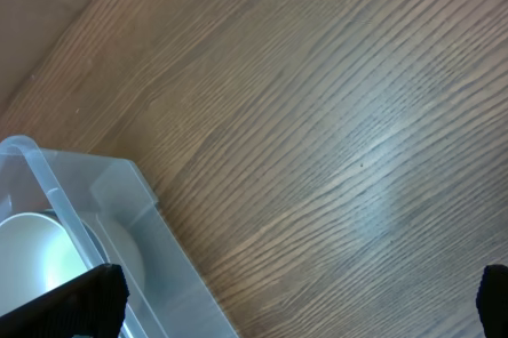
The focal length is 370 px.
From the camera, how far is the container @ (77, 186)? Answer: 355 millimeters
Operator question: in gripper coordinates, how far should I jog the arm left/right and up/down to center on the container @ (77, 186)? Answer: left by 213 millimeters and down by 108 millimeters
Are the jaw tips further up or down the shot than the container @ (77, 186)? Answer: down
